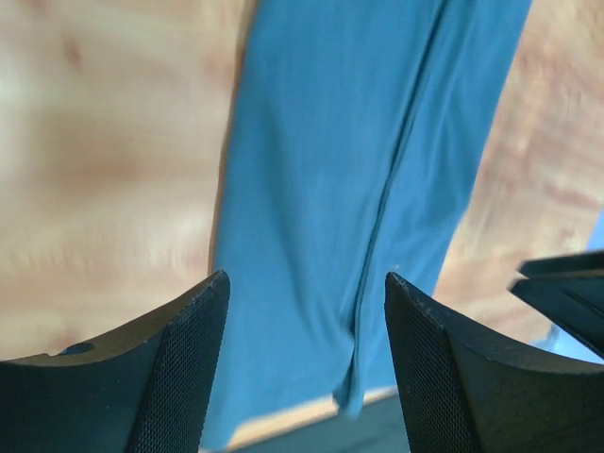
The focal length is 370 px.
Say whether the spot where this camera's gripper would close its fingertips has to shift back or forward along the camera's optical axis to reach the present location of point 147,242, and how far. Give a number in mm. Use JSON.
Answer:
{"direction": "forward", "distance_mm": 48}

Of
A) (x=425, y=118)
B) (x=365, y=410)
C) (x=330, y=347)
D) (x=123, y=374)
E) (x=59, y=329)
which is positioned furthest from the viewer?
(x=365, y=410)

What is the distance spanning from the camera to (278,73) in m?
0.198

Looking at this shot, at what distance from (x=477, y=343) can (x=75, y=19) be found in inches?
7.26

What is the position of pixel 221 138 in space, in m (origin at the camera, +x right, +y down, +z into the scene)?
(-0.048, -0.050, 0.201)

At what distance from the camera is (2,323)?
6.68 inches

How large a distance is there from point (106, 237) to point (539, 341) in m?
0.755

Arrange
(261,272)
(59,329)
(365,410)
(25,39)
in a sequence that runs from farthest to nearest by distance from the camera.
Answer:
(365,410) > (261,272) > (59,329) > (25,39)

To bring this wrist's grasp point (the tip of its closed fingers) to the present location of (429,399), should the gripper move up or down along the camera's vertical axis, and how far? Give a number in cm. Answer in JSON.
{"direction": "down", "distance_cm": 2.2}

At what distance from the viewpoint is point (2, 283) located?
6.47 inches

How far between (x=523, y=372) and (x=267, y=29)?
19.0 centimetres

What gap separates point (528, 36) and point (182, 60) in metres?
0.322

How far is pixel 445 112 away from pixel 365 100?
0.084 meters

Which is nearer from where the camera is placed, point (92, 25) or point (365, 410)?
point (92, 25)

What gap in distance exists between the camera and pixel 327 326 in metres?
0.293

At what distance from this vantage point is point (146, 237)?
0.642 ft

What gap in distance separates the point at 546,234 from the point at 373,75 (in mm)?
432

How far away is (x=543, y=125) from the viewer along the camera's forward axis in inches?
16.14

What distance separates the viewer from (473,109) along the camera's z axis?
305mm

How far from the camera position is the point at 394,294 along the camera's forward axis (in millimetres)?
129

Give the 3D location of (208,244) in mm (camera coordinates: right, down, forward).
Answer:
(-59, 9, 218)

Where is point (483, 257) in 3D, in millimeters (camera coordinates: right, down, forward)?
(208, 33, 434)

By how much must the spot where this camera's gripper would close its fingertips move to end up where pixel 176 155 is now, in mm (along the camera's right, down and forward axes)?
(-67, -59, 41)

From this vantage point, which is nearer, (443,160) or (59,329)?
(59,329)

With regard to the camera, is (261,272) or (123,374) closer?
(123,374)

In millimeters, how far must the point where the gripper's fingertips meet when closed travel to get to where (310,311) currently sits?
135

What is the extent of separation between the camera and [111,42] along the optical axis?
0.158 meters
